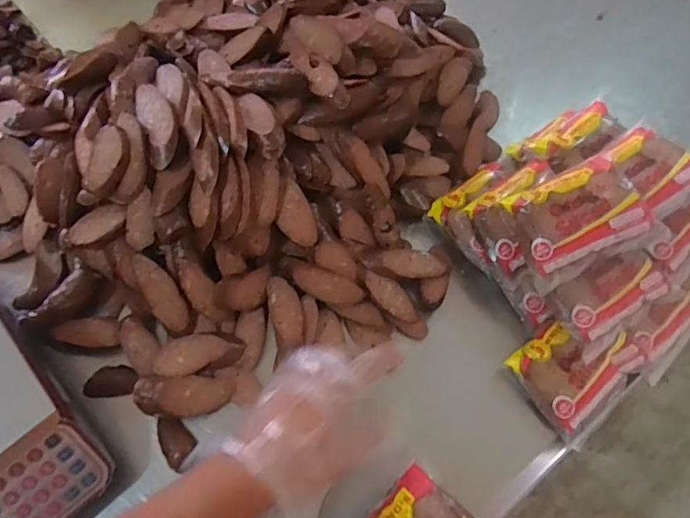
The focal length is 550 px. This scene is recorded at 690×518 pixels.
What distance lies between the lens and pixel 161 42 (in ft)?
2.210

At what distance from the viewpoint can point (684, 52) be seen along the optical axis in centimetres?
86.1

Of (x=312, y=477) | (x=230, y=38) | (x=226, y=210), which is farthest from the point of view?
(x=230, y=38)

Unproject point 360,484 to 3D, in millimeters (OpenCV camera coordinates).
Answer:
(16, 266, 669)

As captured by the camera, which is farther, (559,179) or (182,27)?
(182,27)

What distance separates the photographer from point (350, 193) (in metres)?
0.650

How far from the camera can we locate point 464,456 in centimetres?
59.6

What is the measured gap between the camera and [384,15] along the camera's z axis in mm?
711

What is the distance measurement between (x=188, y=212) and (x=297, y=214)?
12.0cm

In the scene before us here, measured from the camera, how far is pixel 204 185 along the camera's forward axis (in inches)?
22.56

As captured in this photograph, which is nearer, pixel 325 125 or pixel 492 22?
pixel 325 125

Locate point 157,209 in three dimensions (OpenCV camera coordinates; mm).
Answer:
(-208, -55, 590)

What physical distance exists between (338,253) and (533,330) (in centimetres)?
24.3

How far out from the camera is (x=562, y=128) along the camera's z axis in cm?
70.0

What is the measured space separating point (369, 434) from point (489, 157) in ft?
1.400

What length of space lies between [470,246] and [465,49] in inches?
11.84

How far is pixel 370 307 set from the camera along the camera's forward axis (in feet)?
2.155

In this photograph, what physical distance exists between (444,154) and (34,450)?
23.33 inches

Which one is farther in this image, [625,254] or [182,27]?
[182,27]

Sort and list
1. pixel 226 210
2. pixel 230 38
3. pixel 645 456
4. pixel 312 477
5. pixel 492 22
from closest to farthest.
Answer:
1. pixel 312 477
2. pixel 226 210
3. pixel 230 38
4. pixel 492 22
5. pixel 645 456

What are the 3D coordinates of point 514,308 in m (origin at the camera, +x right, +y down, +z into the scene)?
(0.199, 0.056, 0.670)

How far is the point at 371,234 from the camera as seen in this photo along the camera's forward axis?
668mm

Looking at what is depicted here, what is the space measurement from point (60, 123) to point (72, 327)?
24.1 cm
